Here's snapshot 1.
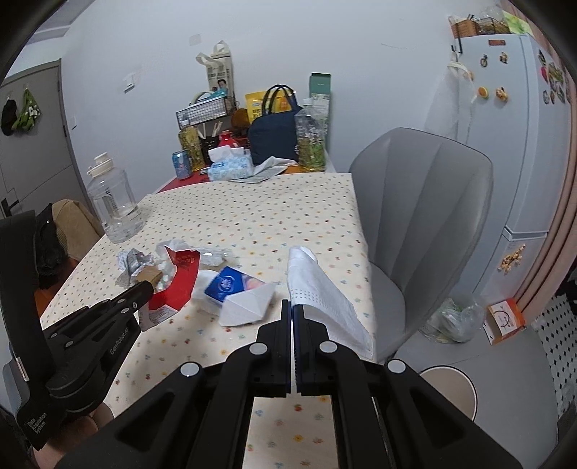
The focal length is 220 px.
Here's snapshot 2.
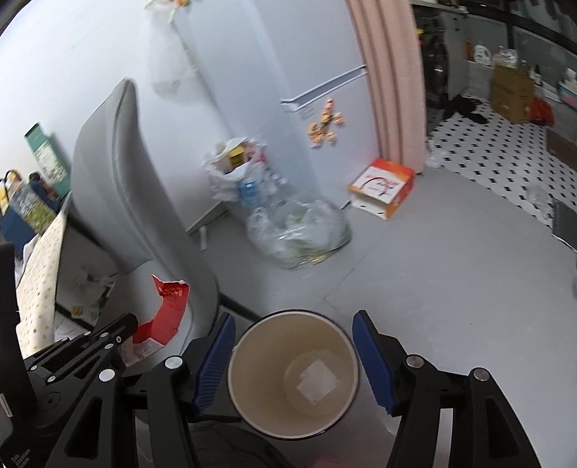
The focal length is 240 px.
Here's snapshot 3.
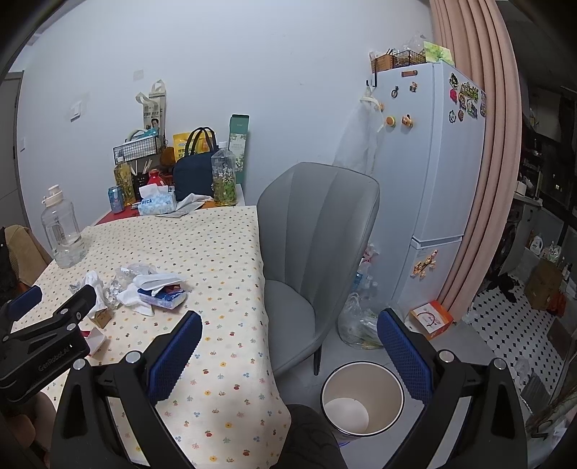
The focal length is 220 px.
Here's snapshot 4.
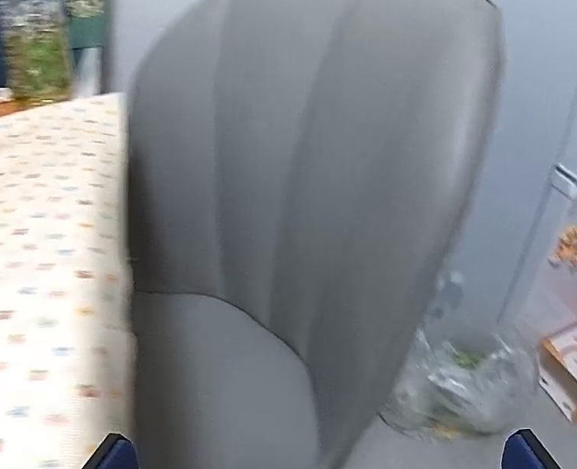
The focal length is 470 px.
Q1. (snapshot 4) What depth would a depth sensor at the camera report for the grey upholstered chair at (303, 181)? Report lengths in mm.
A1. Roughly 541 millimetres.

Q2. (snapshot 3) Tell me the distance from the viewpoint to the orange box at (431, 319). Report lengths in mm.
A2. Roughly 1095 millimetres.

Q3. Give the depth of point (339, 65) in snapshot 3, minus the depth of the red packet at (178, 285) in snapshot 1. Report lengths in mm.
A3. 717 millimetres.

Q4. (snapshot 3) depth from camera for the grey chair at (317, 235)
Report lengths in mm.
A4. Roughly 739 millimetres.

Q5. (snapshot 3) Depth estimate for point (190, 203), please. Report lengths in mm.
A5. Roughly 788 millimetres.

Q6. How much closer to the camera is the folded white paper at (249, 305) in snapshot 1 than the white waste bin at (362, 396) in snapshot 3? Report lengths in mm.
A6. 400 millimetres.

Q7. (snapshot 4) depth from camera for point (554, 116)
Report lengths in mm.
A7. Roughly 765 millimetres.

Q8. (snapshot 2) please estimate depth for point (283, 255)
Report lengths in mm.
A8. Roughly 941 millimetres.

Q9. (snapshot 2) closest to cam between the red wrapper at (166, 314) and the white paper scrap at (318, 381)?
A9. The red wrapper.

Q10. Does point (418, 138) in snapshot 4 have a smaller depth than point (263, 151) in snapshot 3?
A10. Yes.

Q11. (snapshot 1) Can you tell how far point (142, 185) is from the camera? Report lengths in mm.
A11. Roughly 1189 millimetres.

